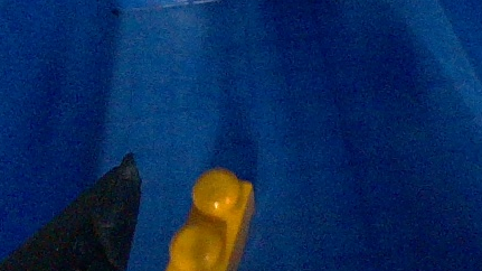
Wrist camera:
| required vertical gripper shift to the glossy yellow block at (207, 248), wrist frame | down 13 centimeters |
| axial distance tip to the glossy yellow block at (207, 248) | 9 centimeters |
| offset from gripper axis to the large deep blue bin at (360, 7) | right 7 centimeters, down 8 centimeters |
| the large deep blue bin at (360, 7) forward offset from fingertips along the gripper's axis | 33 centimeters |
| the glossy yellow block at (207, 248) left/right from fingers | left 5 centimeters |
